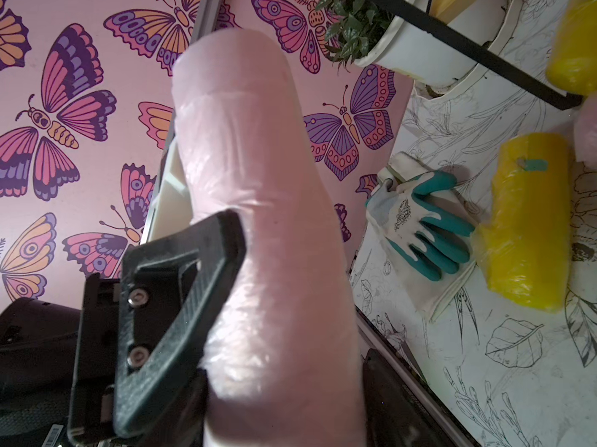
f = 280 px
**Question:** To touch the glove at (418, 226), would the camera have to travel farther than the yellow roll at (522, 247) is from it?
**Answer:** yes

**Question:** Were the photo printed and hung upside down on a wall, which of the pale pink roll at (281, 363) or the glove would be seen nearer the ceiling?
**Answer:** the pale pink roll

**Question:** Which edge of the glove, left or right as the camera sees it, should a person grab to hold it at the end nearest the gripper?
**Answer:** left

**Question:** Suppose another picture is butted against this photo's left edge. Is the glove nearer that shared border than the opposite edge?
**Answer:** no

**Question:** If you average the pixel positions of the pale pink roll at (281, 363) and the yellow roll at (522, 247), is the result to the right or left of the yellow roll at (522, 247)?
**Answer:** left

**Question:** Which side of the gripper, from the camera's view, would a correct description put the yellow roll at (522, 247) on, right or left?
**Answer:** right

